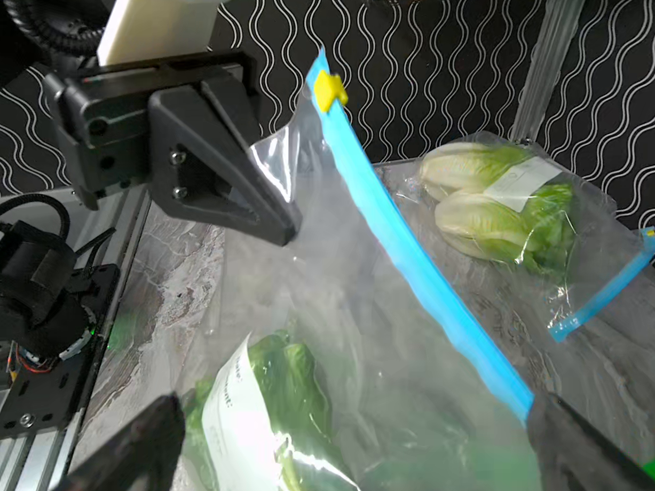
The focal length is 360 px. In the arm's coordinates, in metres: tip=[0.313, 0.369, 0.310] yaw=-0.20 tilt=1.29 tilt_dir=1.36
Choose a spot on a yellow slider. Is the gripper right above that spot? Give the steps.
Yellow slider: at (328, 87)
Spot straight below the gripper: below the image
Gap right in the image ≈ -0.013 m
Gap up in the image ≈ 0.091 m
Image right, in the arm's axes = (cos(yaw), sin(yaw)) = (cos(-0.20), sin(-0.20)) = (0.980, -0.199)
Image up, in the arm's axes = (-sin(yaw), cos(yaw)) = (0.199, 0.980)
Move = gap right × image right + gap up × image up = -0.013 × (0.980, -0.199) + 0.091 × (0.199, 0.980) = (0.005, 0.092) m
Target = tip + move = (0.313, 0.369) + (0.005, 0.092) = (0.318, 0.461) m
Length of the move = √(0.005² + 0.092²) = 0.092 m
Lined up (within 0.02 m)? 0.092 ≥ 0.02, so no
